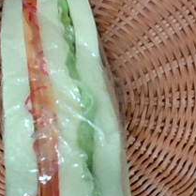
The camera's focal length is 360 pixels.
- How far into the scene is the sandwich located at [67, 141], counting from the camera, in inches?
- approximately 6.0 inches
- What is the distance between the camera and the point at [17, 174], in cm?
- approximately 14.8 centimeters
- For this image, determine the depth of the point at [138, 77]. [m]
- approximately 0.234 meters
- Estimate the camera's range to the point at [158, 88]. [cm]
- approximately 23.4 centimeters
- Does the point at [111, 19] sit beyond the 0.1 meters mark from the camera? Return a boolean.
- true
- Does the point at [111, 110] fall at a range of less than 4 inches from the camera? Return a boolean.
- false
